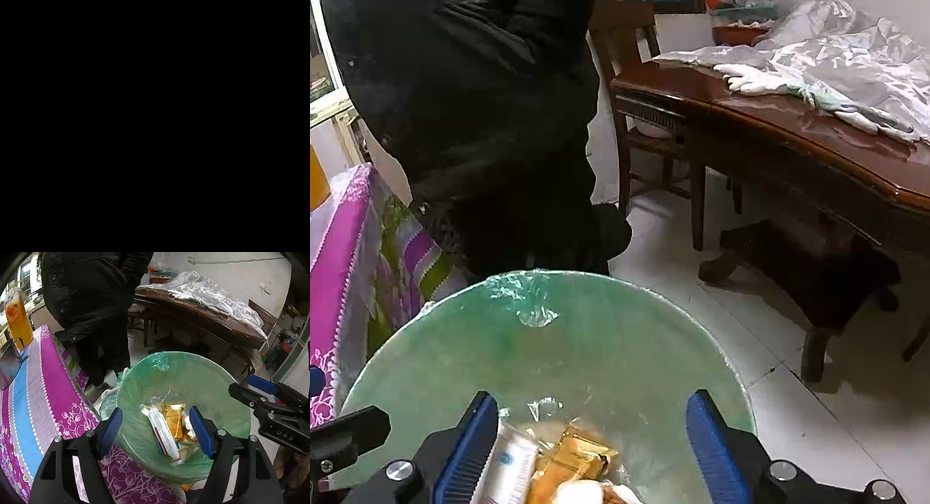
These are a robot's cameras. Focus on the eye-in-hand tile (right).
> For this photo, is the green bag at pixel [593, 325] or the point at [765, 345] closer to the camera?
For the green bag at pixel [593, 325] versus the point at [765, 345], closer to the camera is the green bag at pixel [593, 325].
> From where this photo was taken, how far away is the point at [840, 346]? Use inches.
The distance between the lens and the point at [840, 346] is 38.8 in.
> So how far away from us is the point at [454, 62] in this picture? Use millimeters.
In camera coordinates, the point at [454, 62] has a depth of 370 mm.
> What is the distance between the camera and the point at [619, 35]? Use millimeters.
Looking through the camera, the point at [619, 35] is about 1330 mm away.
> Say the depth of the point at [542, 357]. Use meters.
The point at [542, 357] sits 0.271 m from the camera.
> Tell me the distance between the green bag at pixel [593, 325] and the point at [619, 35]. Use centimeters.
The straight-line distance between the green bag at pixel [593, 325] and the point at [619, 35] is 142.5 cm.
